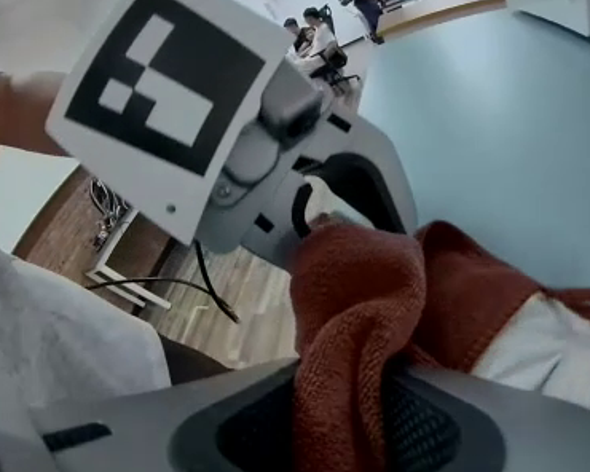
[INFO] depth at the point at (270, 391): 3 inches
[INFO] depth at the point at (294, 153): 5 inches
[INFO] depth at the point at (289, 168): 5 inches
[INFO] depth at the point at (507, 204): 5 inches
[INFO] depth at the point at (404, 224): 6 inches
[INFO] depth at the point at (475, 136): 8 inches
